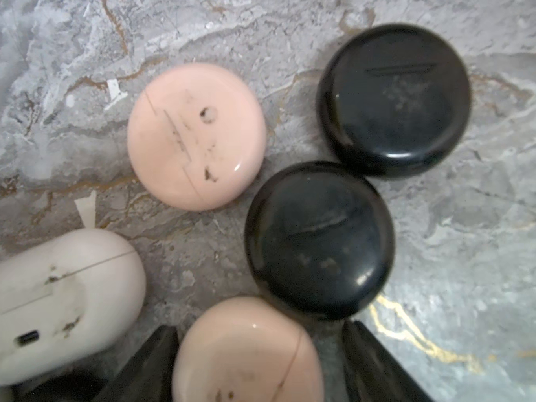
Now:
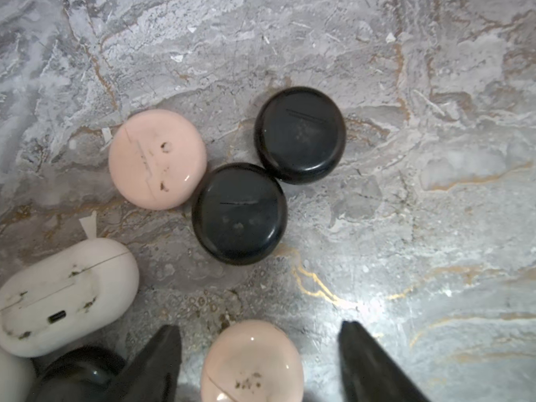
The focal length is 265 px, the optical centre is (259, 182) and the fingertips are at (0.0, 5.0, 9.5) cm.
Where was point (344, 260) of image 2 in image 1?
[448, 289]
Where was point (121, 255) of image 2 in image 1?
[121, 256]
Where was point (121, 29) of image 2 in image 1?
out of view
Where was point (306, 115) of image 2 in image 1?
[405, 71]
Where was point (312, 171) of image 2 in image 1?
[415, 161]
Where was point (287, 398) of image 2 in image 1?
out of view
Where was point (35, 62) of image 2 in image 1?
out of view
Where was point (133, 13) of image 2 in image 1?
out of view
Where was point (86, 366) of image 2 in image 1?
out of view
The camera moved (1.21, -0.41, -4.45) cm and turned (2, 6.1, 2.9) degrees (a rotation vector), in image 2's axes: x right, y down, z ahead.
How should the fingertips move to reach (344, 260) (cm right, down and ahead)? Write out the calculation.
Same point in image 1: (448, 289)
Lens distortion: small
Without the rotation = (448, 289) rotated by (-2, -6.1, -2.9) degrees = (415, 284)
Disparity in x = 415 - 344 = 71 px
Pixels from centre = 415 - 259 = 156 px
Depth = (focal length × move right - pixels from centre × move ahead) / disparity = (265 × 1.21 - 156 × (-4.45)) / 71 = (320.65 - (-694.2)) / 71 = 1014.85 / 71 = 14.3 cm
Right of the camera ≈ 4.6 cm
Down from the camera ≈ 4.0 cm
From the fingertips = (right, down, depth) - fingertips = (4.6, 4.0, 14.3) - (0.0, 5.0, 9.5) = (4.6, -1.0, 4.8) cm
Between the fingers? no
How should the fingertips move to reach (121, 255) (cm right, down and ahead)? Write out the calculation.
Same point in image 1: (121, 256)
Lens distortion: small
Without the rotation = (121, 256) rotated by (-2, -6.1, -2.9) degrees = (86, 279)
Disparity in x = 86 - 121 = -35 px
Pixels from centre = 86 - 259 = -173 px
Depth = (focal length × move right - pixels from centre × move ahead) / disparity = (265 × 1.21 - (-173) × (-4.45)) / (-35) = (320.65 - 769.85) / (-35) = -449.2 / (-35) = 12.8 cm
Right of the camera ≈ -6.7 cm
Down from the camera ≈ 3.3 cm
From the fingertips = (right, down, depth) - fingertips = (-6.7, 3.3, 12.8) - (0.0, 5.0, 9.5) = (-6.7, -1.7, 3.3) cm
Between the fingers? no
